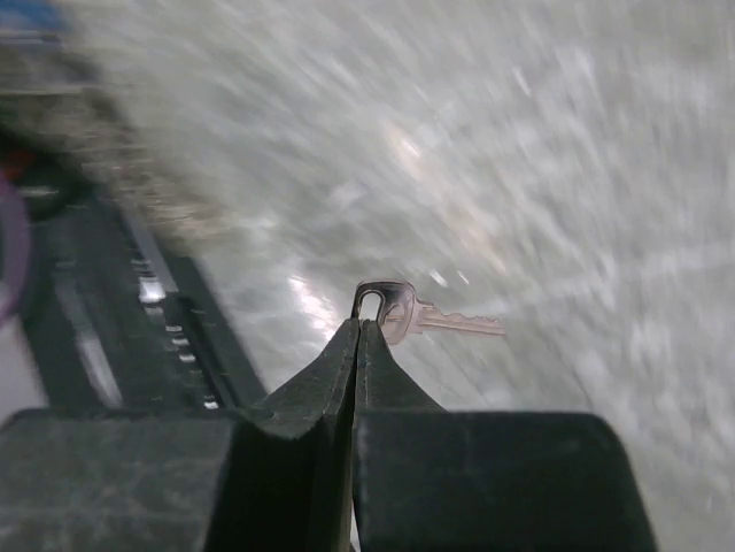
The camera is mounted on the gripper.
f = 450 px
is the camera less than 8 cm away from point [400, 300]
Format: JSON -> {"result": false}
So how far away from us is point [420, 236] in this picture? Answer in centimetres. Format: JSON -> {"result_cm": 29.3}
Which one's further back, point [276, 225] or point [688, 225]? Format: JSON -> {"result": "point [276, 225]"}
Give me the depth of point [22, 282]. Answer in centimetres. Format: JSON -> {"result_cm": 35.4}
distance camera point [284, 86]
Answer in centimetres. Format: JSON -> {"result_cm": 34.2}
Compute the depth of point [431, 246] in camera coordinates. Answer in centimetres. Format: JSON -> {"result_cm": 28.9}
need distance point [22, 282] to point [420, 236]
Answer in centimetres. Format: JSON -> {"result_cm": 31.7}
